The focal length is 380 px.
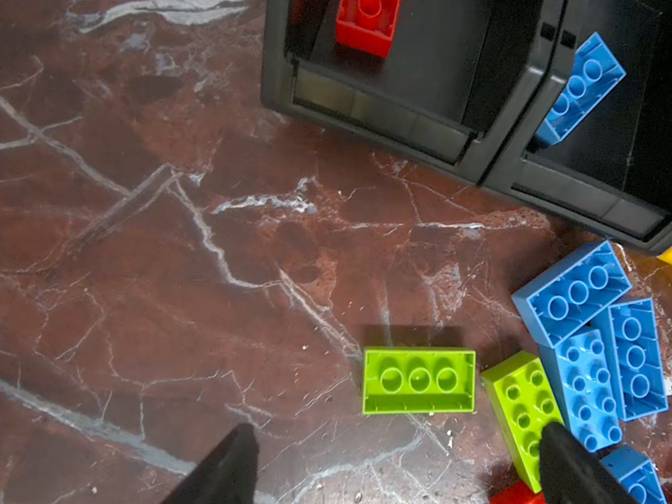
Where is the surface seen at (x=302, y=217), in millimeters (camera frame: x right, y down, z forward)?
(-17, -19, 221)

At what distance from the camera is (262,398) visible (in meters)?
0.218

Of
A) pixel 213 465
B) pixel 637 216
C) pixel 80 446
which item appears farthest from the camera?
pixel 80 446

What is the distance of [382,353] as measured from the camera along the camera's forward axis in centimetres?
21.2

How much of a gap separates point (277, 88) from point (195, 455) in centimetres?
18.1

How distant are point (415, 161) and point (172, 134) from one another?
13.3 centimetres

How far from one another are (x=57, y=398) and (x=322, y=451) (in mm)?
134

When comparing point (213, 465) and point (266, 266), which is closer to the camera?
point (213, 465)

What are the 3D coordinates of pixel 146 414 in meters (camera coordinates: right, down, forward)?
(-0.094, 0.077, 0.217)

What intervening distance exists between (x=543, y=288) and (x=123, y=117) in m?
0.247

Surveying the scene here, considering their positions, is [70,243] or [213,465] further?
[70,243]

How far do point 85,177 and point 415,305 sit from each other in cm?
18.8

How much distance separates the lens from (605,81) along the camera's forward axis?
0.207 metres

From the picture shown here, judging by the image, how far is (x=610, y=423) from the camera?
203 mm

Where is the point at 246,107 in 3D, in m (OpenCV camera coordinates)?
(-0.049, -0.077, 0.221)

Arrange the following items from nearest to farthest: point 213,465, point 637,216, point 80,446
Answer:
point 213,465 < point 637,216 < point 80,446

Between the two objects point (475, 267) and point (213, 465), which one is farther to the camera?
point (475, 267)

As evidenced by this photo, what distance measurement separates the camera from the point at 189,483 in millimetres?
81

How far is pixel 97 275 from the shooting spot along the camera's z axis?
0.218m

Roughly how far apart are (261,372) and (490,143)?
166mm

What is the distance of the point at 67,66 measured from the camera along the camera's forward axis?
22.0 cm

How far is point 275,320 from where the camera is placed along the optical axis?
0.219 metres

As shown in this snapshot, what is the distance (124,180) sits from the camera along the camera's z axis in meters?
0.219
